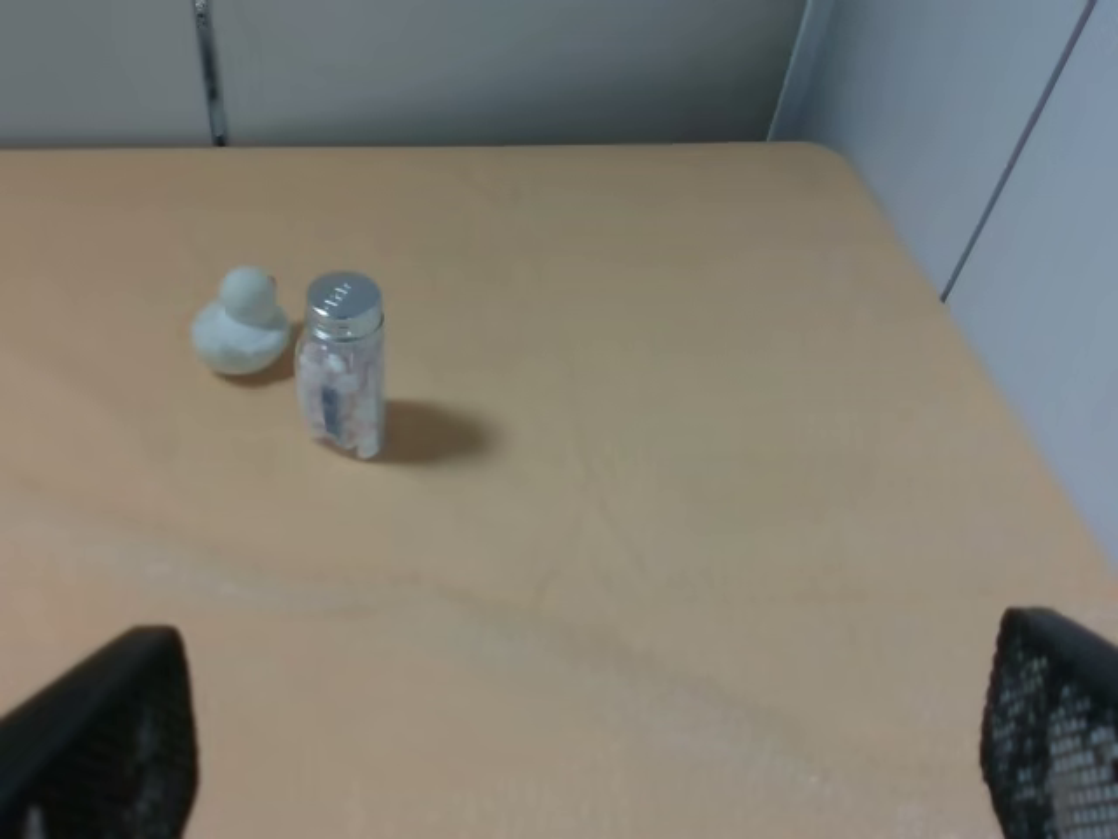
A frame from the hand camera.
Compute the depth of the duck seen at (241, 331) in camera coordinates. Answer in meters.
0.507 m.
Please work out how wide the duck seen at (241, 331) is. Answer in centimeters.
4.1 cm.
